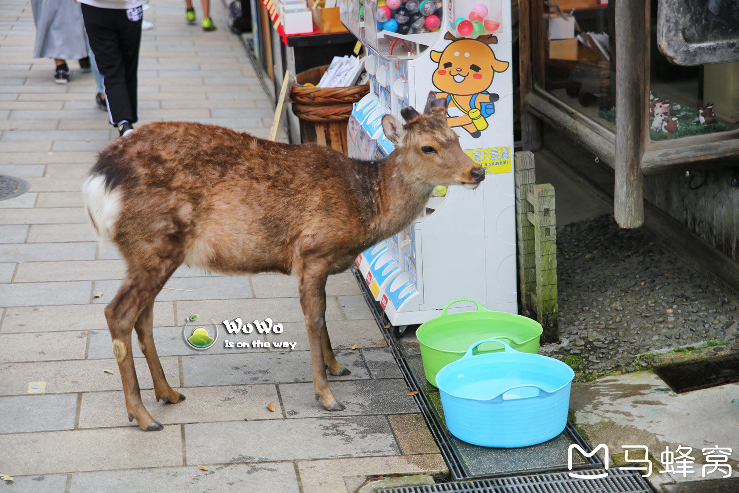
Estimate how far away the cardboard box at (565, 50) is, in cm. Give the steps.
Edge pixels: (548, 49), (578, 49)
True size ~ 23.7 cm
Size in the image = 578 - 548 = 30 px
Focal length ~ 760 px
Depth = focal length * true size / size in the image = 760 * 23.7 / 30 = 600.4 cm
